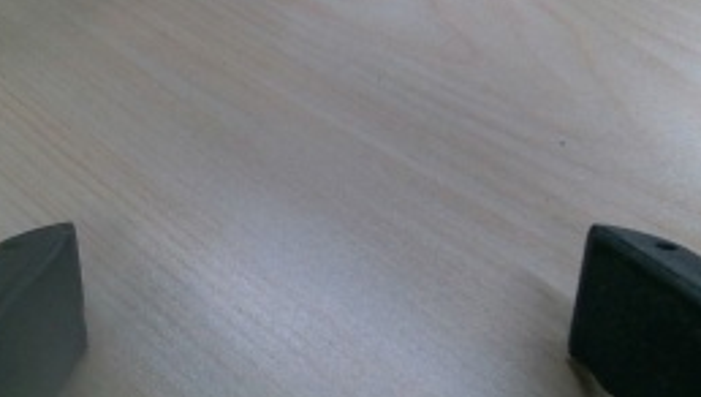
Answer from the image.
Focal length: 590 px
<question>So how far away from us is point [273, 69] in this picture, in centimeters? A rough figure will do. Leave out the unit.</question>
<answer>13</answer>
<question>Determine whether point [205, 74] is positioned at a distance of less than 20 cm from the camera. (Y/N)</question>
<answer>Y</answer>
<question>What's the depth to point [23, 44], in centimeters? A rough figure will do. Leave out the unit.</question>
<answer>13</answer>
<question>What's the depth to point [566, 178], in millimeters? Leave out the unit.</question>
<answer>122</answer>
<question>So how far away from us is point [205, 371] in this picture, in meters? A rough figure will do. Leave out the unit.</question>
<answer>0.09</answer>
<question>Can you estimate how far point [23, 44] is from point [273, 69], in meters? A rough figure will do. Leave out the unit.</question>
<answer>0.06</answer>
